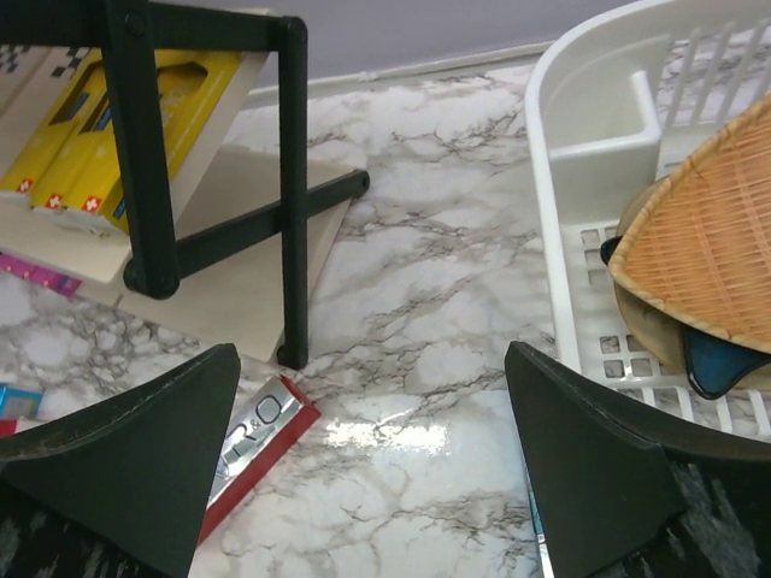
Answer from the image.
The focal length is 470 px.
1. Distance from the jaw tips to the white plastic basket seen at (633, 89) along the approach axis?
approximately 30.5 cm
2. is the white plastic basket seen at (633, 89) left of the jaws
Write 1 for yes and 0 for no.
0
